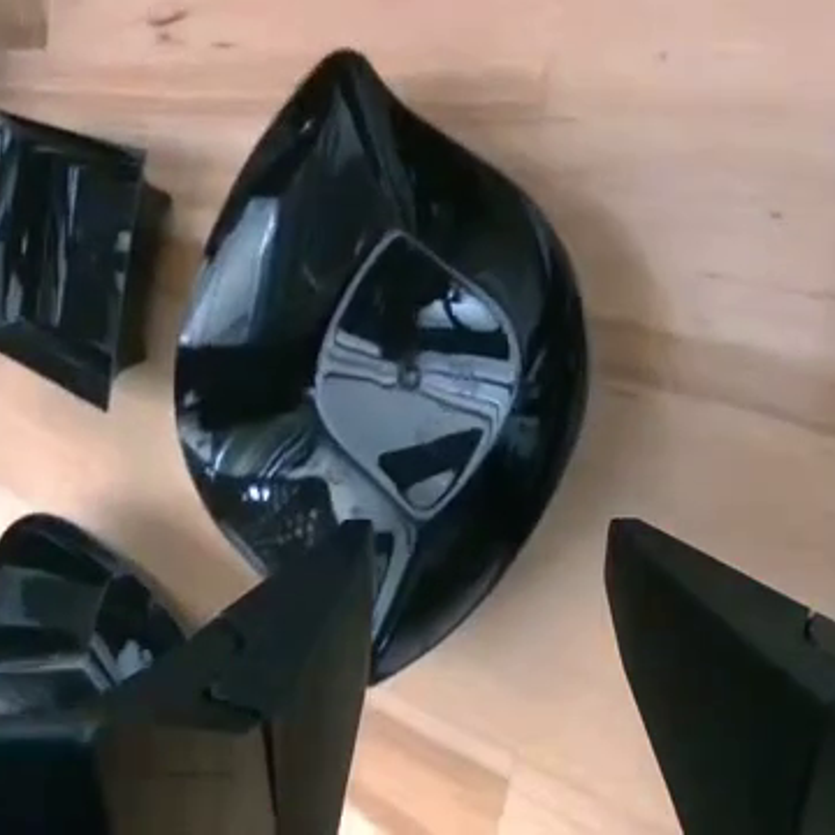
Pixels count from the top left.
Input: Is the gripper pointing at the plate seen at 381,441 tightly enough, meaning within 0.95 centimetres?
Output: No
